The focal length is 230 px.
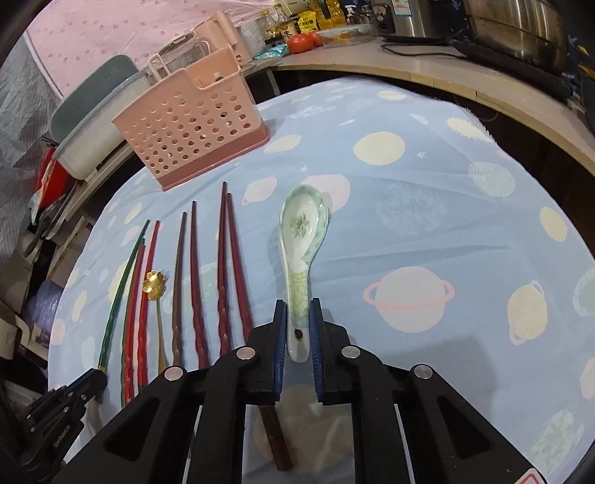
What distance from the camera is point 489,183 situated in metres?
0.143

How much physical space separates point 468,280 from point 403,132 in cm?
17.4

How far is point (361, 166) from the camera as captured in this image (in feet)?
0.650

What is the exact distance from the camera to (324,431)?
0.289 feet

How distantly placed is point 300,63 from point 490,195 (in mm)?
571

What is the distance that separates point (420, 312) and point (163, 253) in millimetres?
233

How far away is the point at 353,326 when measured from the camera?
12.1 centimetres

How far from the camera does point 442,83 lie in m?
0.233

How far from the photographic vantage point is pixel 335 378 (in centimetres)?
6.6

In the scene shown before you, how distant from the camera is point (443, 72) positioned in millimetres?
249

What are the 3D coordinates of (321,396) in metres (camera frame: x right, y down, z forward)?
(0.007, 0.047, 0.061)

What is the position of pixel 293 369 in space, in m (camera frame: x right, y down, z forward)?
(-0.002, 0.068, 0.114)

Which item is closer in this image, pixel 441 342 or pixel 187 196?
pixel 441 342

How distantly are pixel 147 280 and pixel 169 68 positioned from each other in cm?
75.0

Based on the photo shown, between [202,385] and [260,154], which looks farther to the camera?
[260,154]

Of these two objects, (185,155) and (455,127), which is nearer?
(455,127)

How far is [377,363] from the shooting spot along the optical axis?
6.7cm

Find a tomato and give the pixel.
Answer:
[300,41]
